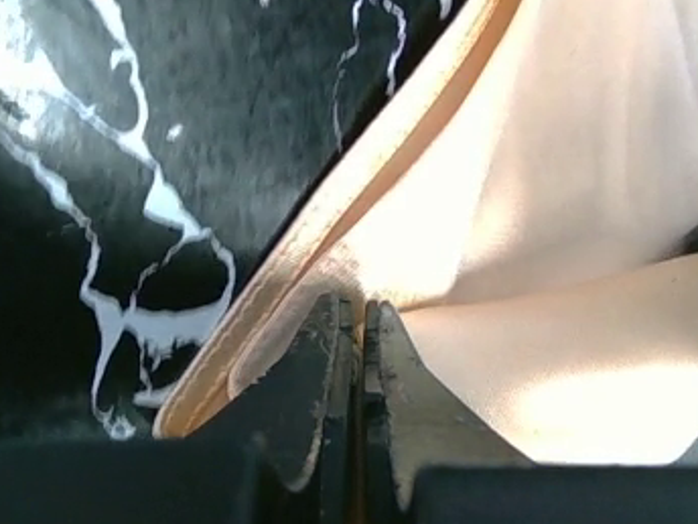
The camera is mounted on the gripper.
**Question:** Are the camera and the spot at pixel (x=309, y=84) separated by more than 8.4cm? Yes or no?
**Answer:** Yes.

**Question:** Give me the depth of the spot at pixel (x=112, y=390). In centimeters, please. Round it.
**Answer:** Maybe 13cm.

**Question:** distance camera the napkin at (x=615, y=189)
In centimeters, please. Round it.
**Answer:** The napkin at (x=615, y=189) sits about 19cm away.

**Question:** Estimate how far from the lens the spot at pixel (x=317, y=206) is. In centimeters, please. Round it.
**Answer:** Maybe 14cm.

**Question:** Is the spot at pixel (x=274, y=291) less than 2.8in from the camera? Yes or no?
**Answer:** No.

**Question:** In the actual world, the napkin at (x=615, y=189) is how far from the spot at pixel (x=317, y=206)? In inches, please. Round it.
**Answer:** About 3in apart.

